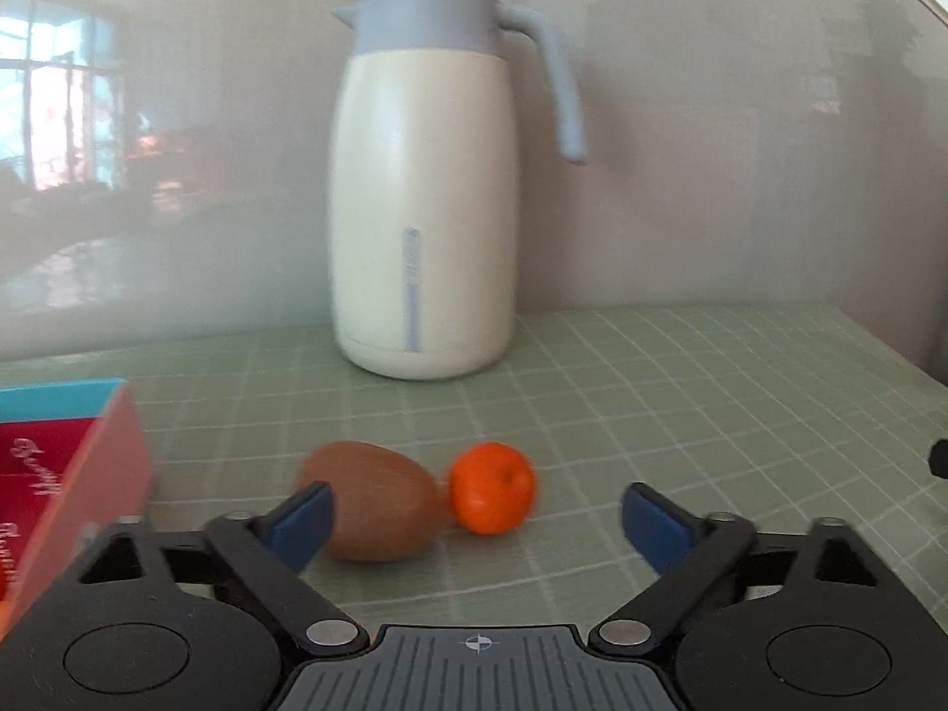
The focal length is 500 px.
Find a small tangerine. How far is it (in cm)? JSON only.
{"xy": [491, 487], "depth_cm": 19.4}
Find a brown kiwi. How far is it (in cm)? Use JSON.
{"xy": [380, 519], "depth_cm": 17.3}
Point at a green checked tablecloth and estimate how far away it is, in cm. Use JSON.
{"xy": [680, 415], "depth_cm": 29.6}
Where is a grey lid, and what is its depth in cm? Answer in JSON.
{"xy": [426, 17], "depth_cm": 23.6}
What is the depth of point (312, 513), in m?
0.118
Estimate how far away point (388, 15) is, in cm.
23.7
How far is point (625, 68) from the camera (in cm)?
37.8
